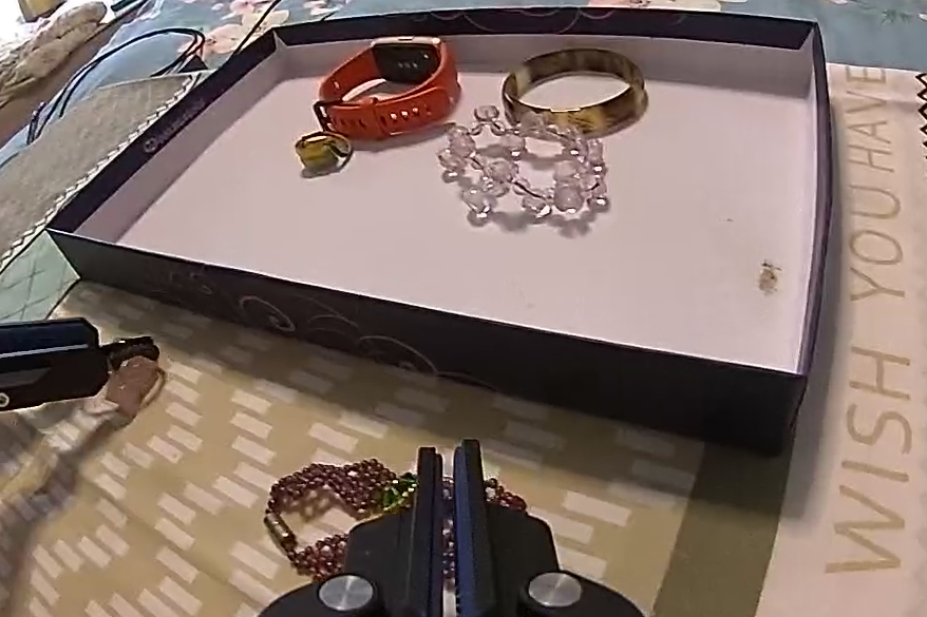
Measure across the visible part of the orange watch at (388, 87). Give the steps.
Actual size ≈ 6.7 cm
Endpoints: (314, 105), (458, 71)
Size in pixels = √((458 − 314)² + (105 − 71)²) = 148 px
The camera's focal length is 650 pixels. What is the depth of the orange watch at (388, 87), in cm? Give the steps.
Distance = focal length × actual size ÷ size in pixels = 650 × 6.7 ÷ 148 = 29.4 cm
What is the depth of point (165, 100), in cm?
41.0
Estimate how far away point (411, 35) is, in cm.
31.7
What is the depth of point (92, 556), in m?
0.17
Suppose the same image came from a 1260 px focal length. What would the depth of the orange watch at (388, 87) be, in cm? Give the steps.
Distance = focal length × actual size ÷ size in pixels = 1260 × 6.7 ÷ 148 = 57.0 cm
